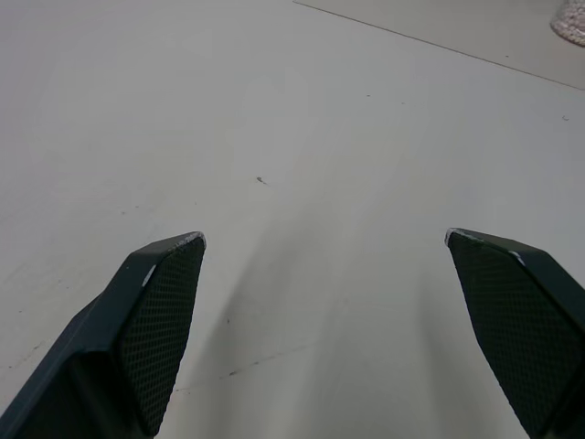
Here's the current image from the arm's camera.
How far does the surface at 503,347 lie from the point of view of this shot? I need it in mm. 76 mm.
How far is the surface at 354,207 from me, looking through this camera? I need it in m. 0.154 m.
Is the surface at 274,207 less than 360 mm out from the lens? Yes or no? Yes.
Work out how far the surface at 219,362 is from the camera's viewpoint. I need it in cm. 11.3 cm.
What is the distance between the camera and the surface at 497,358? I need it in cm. 7.8 cm.
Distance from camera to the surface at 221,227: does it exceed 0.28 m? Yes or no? No.
